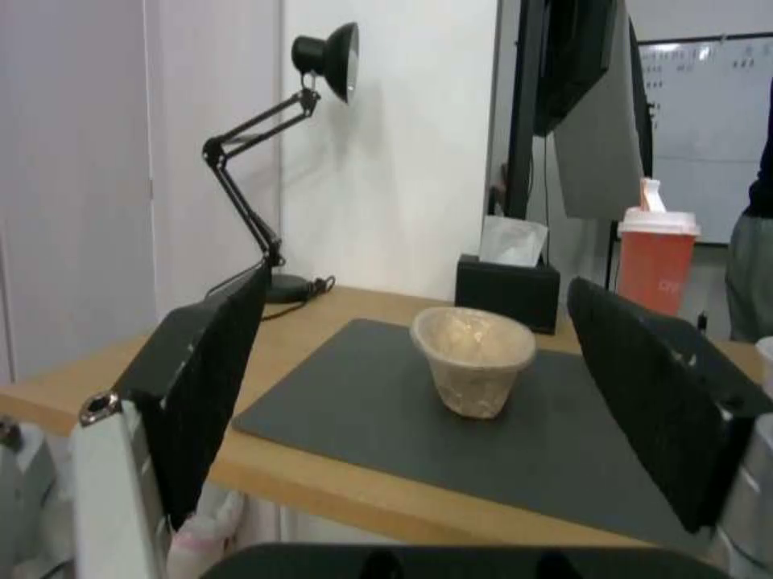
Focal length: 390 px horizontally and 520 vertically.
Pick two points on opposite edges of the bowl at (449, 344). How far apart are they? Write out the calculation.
Actual size ≈ 13.9 cm
Edge pixels: (413, 322), (513, 383)
Size in the image = √((513 - 413)² + (383 - 322)²) = 117 px
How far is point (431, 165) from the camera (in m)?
0.955
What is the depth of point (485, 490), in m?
0.353
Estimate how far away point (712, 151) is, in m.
2.403
